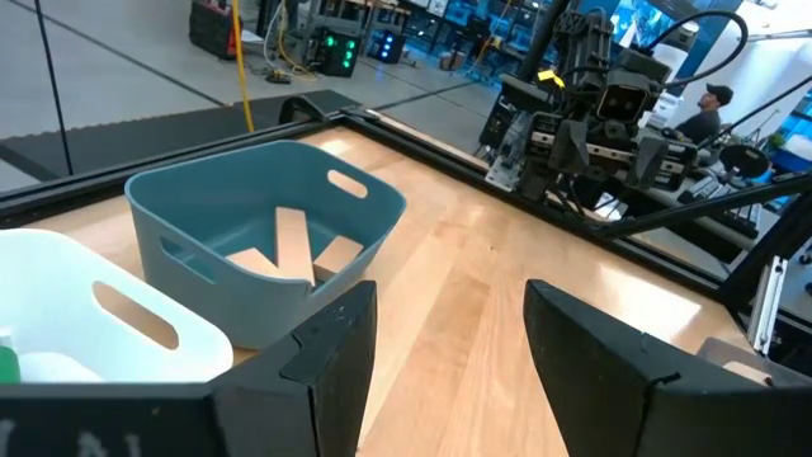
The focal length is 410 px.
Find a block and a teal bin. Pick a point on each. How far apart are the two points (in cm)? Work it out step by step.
Block: at (294, 260), depth ≈ 35.8 cm
Teal bin: at (204, 201), depth ≈ 34.1 cm
Difference in the image plane ≈ 8.7 cm
Depth difference = 35.8 - 34.1 = 1.7 cm
Straight-line distance = √(difference in the image plane² + depth difference²) = √(8.7² + 1.7²) = 8.9 cm
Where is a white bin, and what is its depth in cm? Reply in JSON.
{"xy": [57, 321], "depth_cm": 22.5}
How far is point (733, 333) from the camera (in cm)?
59.1
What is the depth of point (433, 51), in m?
5.173
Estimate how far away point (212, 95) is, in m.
2.971
